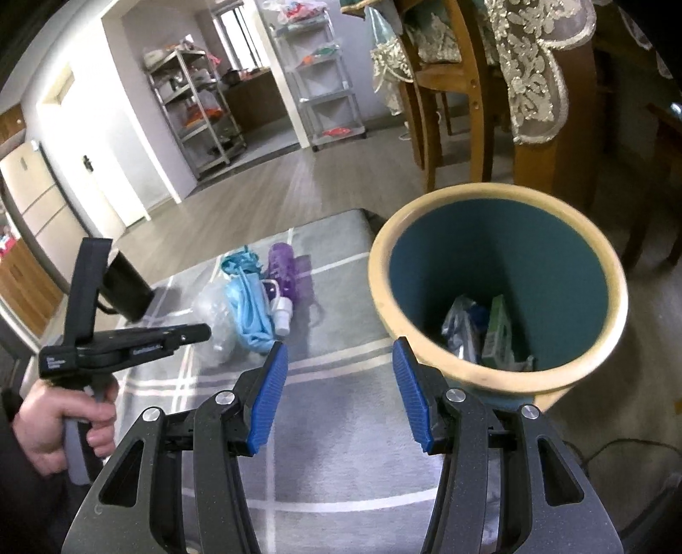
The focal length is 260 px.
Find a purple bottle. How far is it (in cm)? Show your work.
Position in the image: (280, 256)
Edge pixels: (267, 289), (295, 289)
Size in the image = 295 - 267 = 28 px
Real size: about 3.0 cm
Distance = focal length * real size / size in the image = 260 * 3.0 / 28 = 27.9 cm
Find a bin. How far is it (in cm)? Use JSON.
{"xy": [481, 241], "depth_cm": 32.0}
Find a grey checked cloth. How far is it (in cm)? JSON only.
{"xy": [342, 477], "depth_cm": 14.6}
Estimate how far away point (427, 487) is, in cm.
12.6
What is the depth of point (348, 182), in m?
1.00
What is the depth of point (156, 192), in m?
1.71
